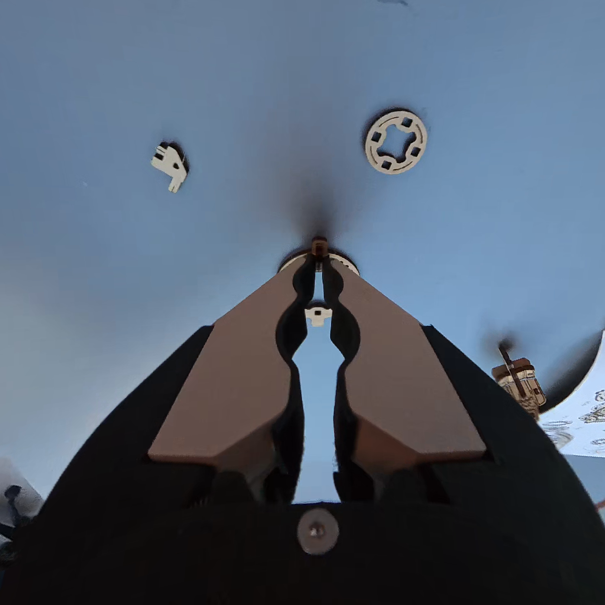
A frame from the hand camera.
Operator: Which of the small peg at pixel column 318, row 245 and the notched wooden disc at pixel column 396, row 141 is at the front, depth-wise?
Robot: the notched wooden disc
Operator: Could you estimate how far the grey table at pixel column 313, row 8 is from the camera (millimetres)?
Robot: 97 mm
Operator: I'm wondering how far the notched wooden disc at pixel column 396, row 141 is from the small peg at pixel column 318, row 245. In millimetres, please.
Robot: 51 mm
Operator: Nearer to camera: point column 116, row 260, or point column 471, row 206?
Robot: point column 471, row 206
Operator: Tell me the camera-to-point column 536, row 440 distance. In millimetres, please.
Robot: 65 mm
